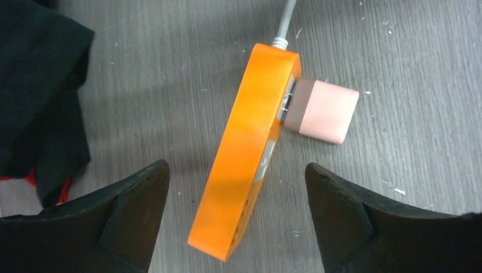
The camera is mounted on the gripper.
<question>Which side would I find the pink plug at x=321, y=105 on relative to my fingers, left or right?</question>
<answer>Right</answer>
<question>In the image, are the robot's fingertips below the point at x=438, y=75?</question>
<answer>Yes</answer>
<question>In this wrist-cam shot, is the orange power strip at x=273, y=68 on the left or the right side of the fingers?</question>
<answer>Right</answer>
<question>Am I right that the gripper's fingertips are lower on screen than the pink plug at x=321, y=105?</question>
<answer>Yes</answer>
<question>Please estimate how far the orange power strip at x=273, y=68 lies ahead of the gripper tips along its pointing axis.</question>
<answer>About 6.1 centimetres</answer>
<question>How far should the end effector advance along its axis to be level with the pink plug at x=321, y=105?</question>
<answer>About 4.9 centimetres</answer>
